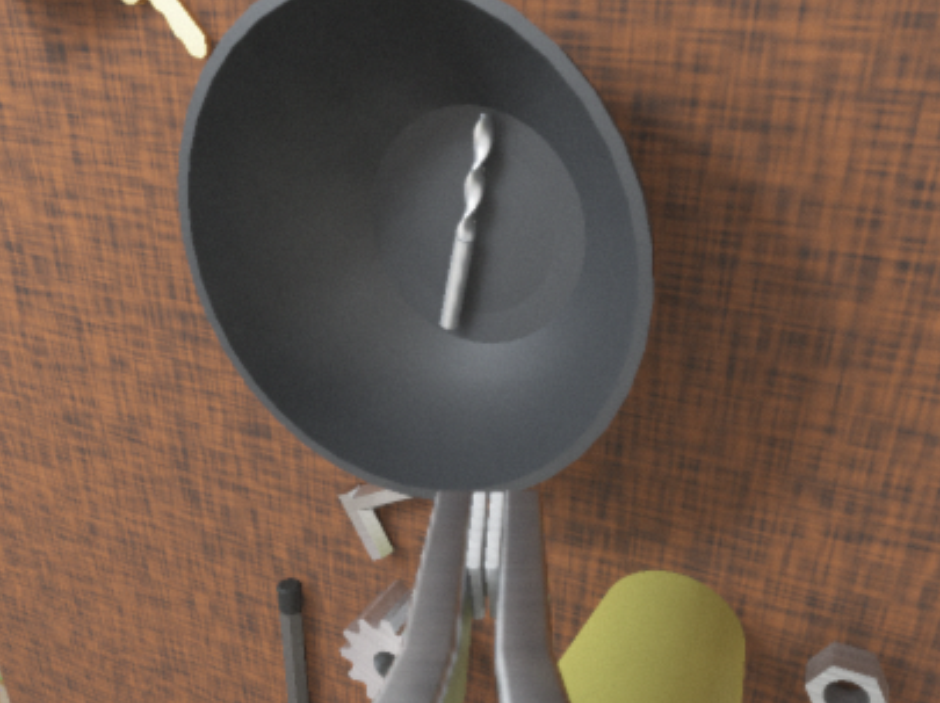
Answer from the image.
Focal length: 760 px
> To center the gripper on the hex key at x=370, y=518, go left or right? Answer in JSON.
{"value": "left"}
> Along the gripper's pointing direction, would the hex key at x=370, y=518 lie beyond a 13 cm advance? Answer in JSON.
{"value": false}
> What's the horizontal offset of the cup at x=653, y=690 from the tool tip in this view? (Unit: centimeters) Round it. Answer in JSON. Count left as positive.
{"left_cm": -3}
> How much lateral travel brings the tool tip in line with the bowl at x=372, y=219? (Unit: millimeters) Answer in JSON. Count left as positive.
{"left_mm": 40}
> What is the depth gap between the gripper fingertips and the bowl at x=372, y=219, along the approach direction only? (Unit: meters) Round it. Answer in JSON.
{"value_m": 0.11}
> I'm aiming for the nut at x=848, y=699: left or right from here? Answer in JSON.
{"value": "right"}
